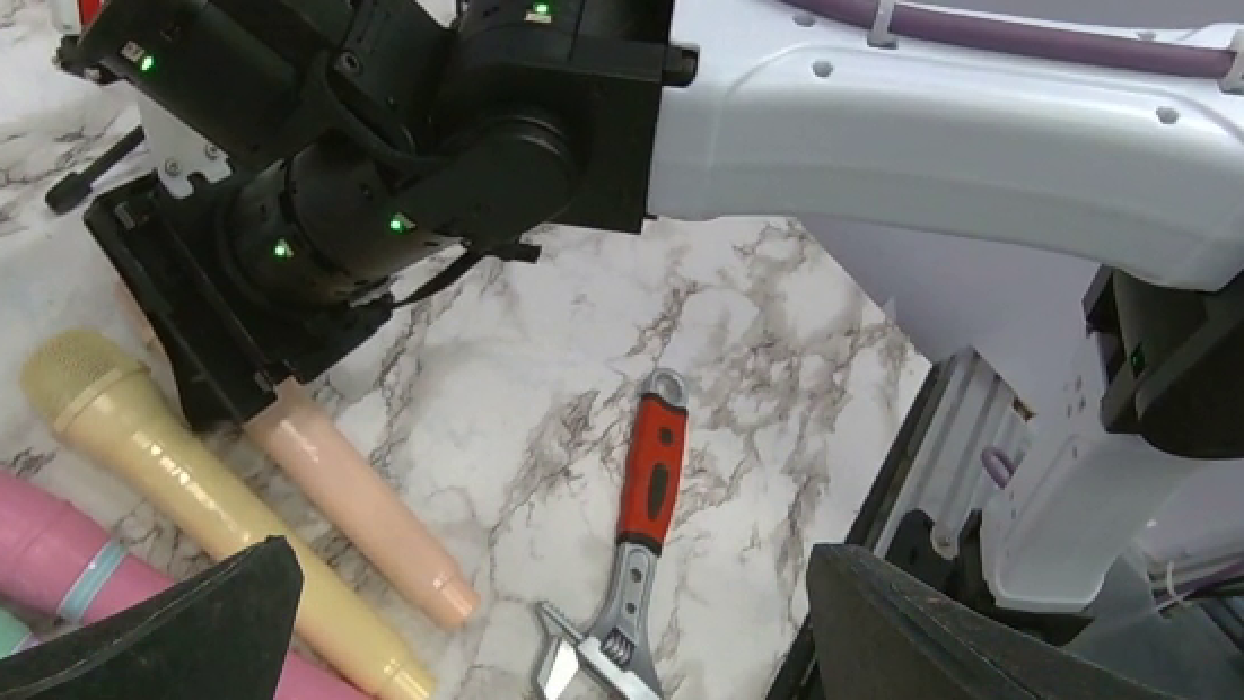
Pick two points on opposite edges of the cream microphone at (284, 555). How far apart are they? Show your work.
Real size ~ 22.7 cm
Endpoints: (39, 350), (430, 677)
Size in pixels = sqrt((430 - 39)**2 + (677 - 350)**2) = 510 px
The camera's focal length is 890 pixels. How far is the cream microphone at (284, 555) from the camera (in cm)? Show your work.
Depth = focal length * real size / size in pixels = 890 * 22.7 / 510 = 39.6 cm
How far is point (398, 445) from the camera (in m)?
0.492
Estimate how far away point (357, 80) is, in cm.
25.3
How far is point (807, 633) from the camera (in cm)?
59.3
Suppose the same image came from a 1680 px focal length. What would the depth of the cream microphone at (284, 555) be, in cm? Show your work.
Depth = focal length * real size / size in pixels = 1680 * 22.7 / 510 = 74.8 cm
